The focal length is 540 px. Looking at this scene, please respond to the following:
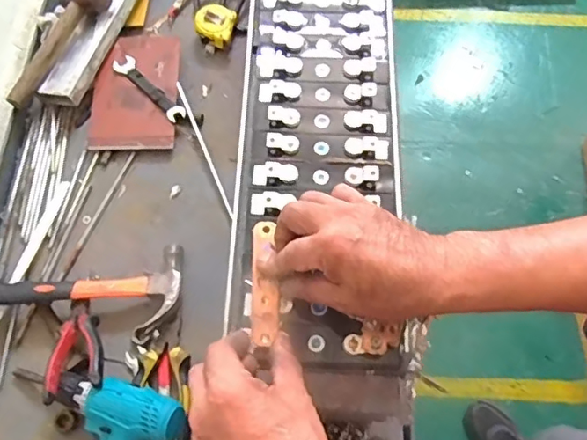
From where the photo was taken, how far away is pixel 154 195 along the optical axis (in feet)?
2.71

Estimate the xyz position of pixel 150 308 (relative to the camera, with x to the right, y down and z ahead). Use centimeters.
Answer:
(-20.2, 12.6, 76.1)

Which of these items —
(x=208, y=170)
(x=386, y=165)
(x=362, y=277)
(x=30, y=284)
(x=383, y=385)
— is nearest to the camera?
(x=362, y=277)

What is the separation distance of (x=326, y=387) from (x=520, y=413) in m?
1.11

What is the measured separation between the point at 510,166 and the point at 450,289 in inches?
56.17

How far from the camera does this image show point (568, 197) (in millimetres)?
1607

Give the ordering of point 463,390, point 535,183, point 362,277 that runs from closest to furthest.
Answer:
point 362,277 → point 463,390 → point 535,183

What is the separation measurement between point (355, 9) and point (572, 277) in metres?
0.36

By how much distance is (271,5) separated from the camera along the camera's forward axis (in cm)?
59.2

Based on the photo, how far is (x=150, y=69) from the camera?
887 mm

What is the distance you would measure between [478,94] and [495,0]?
1.354 ft

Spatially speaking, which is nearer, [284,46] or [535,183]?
[284,46]

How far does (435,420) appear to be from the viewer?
1275mm

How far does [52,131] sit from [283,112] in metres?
0.49

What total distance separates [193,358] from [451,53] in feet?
4.93

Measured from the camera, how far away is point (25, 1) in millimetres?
1618

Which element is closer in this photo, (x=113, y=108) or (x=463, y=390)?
(x=113, y=108)

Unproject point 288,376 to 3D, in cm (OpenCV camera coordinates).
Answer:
(-0.4, 11.3, 38.9)

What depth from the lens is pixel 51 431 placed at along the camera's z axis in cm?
69.5

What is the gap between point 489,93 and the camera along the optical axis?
177.3cm

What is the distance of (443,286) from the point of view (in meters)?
0.37

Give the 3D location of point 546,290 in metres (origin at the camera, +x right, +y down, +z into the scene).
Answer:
(0.168, 0.047, 0.356)

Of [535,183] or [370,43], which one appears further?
[535,183]
